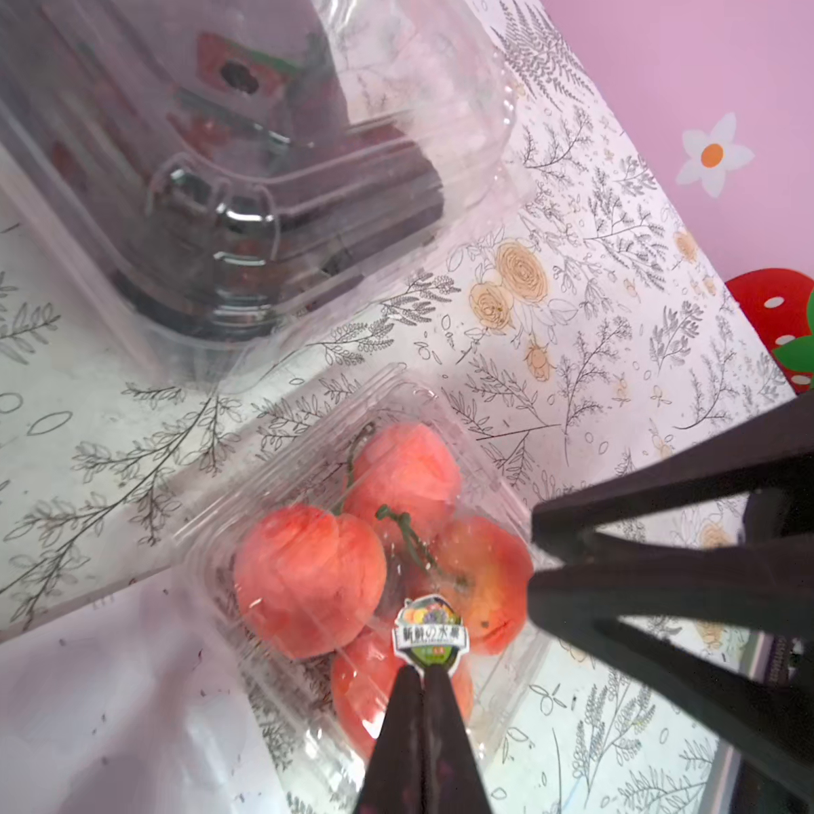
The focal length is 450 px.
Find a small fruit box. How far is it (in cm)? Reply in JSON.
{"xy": [372, 538], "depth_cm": 12.9}
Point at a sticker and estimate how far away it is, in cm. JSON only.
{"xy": [431, 637], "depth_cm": 11.2}
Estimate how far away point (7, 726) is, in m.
0.106
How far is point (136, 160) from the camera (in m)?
0.087
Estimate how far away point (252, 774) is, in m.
0.127
